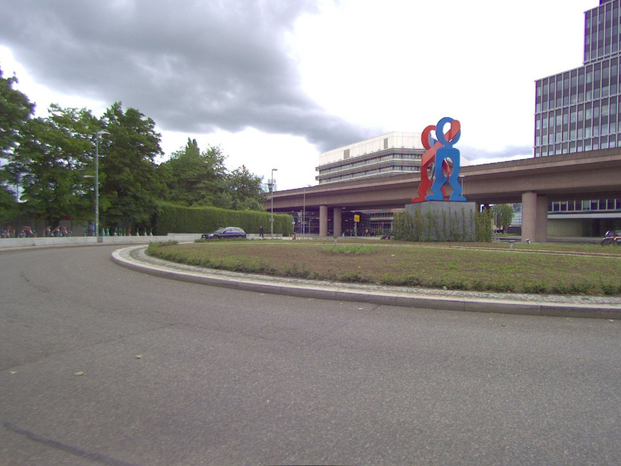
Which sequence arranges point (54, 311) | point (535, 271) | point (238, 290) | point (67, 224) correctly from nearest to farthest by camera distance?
point (54, 311), point (238, 290), point (535, 271), point (67, 224)

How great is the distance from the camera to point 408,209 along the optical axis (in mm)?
24984

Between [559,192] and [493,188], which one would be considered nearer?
[493,188]

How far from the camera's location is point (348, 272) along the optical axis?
9365mm

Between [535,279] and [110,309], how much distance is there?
9.04 metres

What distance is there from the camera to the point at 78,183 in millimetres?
37329

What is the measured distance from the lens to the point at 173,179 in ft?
200

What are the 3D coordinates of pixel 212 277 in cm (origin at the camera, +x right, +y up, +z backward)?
(-239, -106, -935)

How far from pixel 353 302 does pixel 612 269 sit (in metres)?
7.55

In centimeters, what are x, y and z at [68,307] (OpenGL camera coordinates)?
(-445, -132, -704)

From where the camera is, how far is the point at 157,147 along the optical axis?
46.0m

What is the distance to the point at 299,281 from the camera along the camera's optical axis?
926cm

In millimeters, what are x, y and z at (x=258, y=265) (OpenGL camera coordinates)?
(-1424, -857, -10492)

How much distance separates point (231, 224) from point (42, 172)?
26469 mm

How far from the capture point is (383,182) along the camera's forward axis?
77641mm

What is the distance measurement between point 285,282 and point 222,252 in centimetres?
627

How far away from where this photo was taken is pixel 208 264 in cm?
1179

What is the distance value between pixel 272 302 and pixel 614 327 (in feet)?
18.7

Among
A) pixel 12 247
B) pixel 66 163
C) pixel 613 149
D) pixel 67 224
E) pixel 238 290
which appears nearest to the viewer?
pixel 238 290

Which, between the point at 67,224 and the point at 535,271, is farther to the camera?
the point at 67,224

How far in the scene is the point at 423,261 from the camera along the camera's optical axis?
448 inches

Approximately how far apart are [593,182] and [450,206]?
44.0 metres
